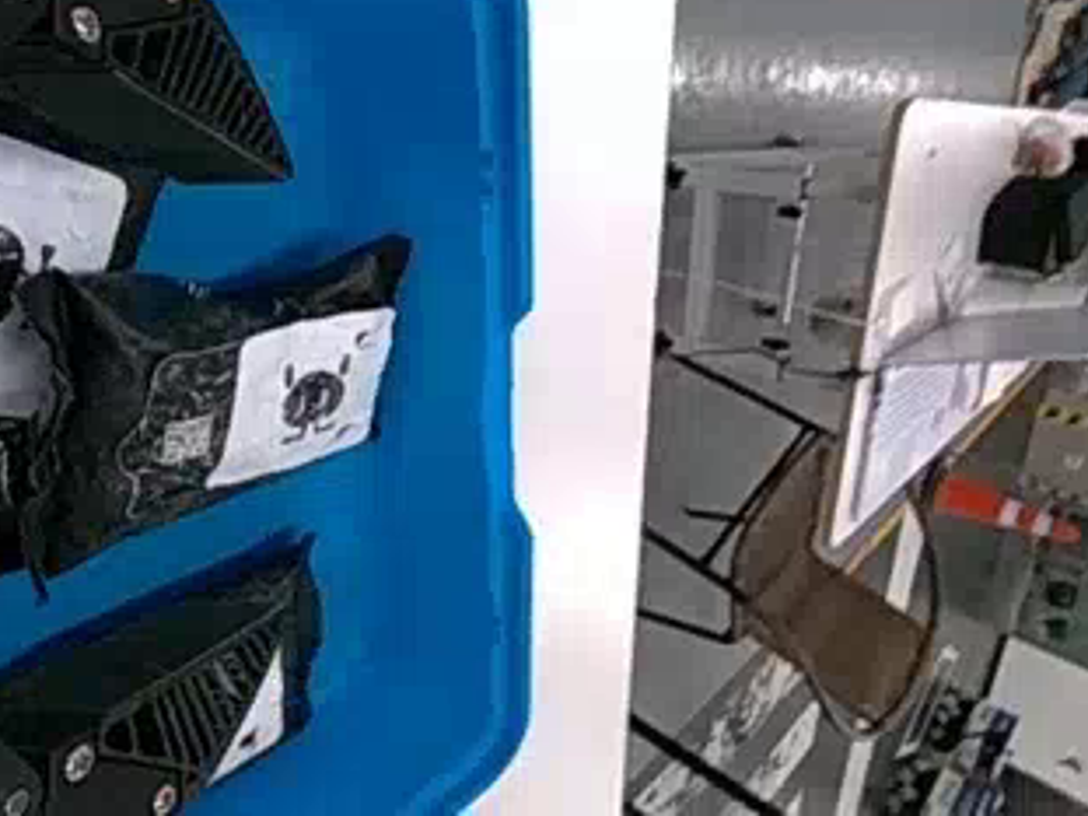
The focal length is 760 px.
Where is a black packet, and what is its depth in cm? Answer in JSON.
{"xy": [215, 379], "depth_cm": 19.9}
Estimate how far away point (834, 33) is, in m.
2.17
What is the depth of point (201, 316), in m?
0.20
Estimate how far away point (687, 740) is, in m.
2.83
